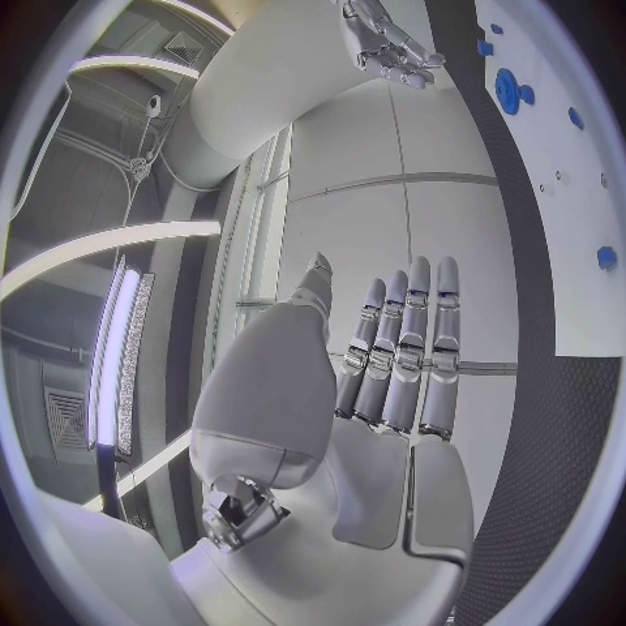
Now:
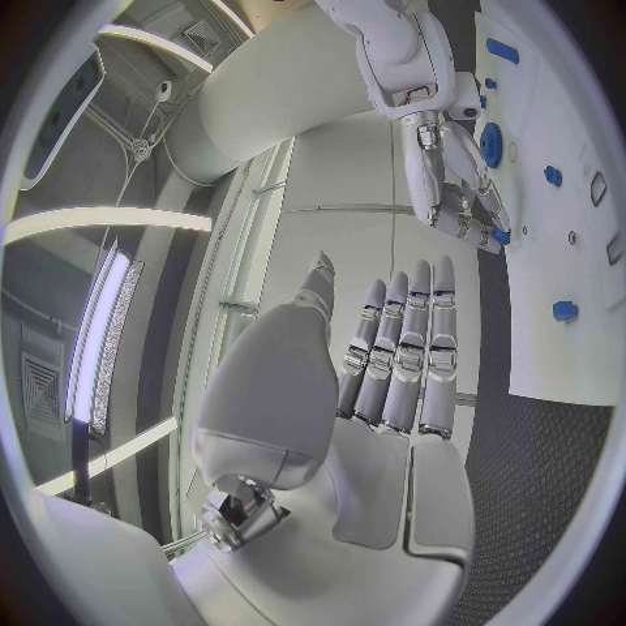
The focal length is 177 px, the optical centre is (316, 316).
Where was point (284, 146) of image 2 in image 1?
[283, 135]
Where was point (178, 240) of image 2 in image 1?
[188, 248]
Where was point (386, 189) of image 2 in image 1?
[394, 159]
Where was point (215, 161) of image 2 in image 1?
[216, 164]
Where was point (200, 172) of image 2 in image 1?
[202, 179]
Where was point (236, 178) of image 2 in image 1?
[239, 176]
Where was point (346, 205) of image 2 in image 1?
[354, 183]
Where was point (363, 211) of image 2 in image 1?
[372, 186]
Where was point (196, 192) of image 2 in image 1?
[201, 198]
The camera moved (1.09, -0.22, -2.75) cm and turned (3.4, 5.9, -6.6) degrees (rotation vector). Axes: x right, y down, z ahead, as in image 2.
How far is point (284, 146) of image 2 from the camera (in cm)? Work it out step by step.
Same point in image 1: (283, 135)
Lens distortion: too large to triangulate
Estimated depth ≈ 190.1 cm
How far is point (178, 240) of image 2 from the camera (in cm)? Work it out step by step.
Same point in image 1: (188, 248)
Lens distortion: too large to triangulate
Estimated depth ≈ 149.9 cm
